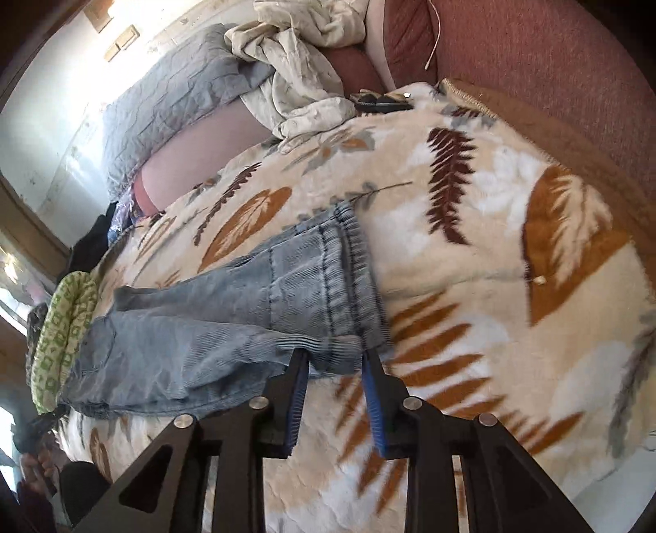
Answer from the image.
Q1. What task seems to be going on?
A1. The gripper seems to be handling or folding a piece of denim clothing on a bed.

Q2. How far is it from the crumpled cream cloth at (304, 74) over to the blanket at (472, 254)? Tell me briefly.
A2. Roughly 50.0cm in a straight line.

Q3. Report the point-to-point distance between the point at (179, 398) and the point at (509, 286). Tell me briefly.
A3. About 28.7cm apart.

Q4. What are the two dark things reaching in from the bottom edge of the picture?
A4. Black gripper jaws

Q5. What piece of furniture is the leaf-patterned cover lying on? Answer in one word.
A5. Bed

